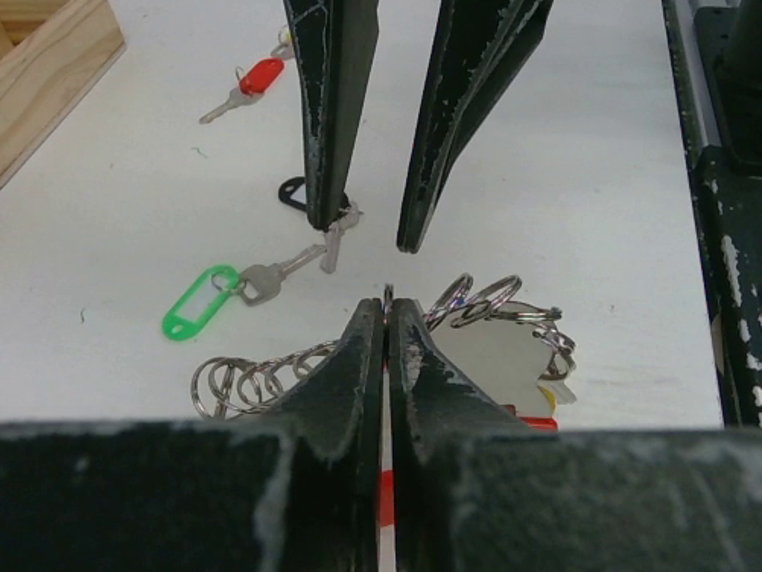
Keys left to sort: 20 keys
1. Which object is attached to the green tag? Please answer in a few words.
A silver key
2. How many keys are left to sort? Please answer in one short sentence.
There are 20 keys left to sort.
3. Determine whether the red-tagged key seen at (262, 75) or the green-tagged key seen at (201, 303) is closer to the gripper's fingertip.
the green-tagged key
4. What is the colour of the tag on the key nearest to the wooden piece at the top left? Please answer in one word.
Red
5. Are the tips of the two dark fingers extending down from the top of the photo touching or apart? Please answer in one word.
Apart
